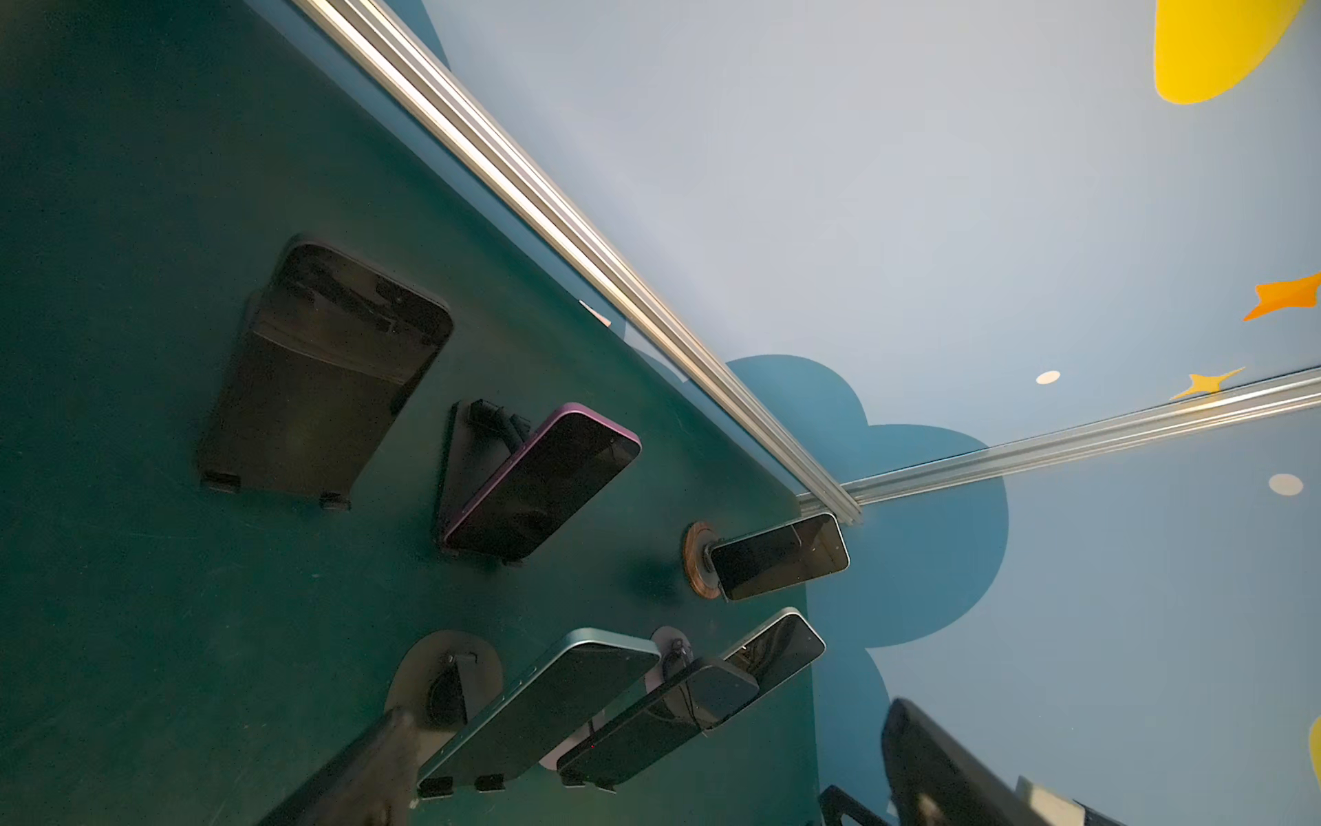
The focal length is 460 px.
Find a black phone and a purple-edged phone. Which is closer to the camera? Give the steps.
Black phone: pixel (768, 560), depth ≈ 51.5 cm
Purple-edged phone: pixel (580, 449), depth ≈ 29.2 cm
Depths: 29.2 < 51.5
Answer: purple-edged phone
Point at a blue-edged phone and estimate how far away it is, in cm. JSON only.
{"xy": [594, 663], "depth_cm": 23.6}
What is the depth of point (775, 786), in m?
0.595
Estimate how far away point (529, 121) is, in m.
0.389
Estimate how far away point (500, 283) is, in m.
0.448
